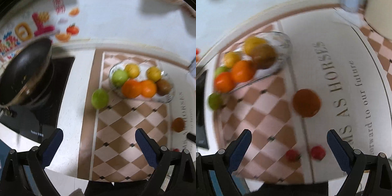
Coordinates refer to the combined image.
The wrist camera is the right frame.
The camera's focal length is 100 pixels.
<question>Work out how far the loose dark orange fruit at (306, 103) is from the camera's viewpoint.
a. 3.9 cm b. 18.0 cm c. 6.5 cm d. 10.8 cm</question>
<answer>b.</answer>
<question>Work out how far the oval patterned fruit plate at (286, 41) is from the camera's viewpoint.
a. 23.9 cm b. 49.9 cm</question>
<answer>a.</answer>
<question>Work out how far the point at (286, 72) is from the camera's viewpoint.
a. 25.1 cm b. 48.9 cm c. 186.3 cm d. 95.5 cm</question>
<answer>a.</answer>
